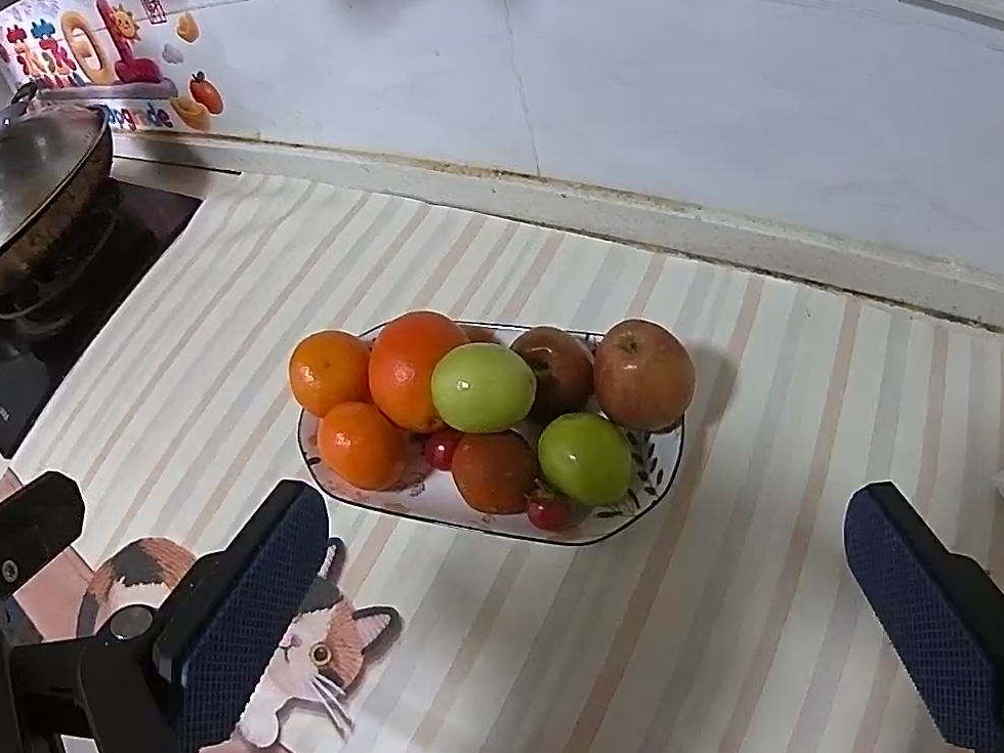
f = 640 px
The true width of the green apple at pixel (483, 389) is 0.061m.
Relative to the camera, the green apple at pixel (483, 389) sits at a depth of 0.359m.
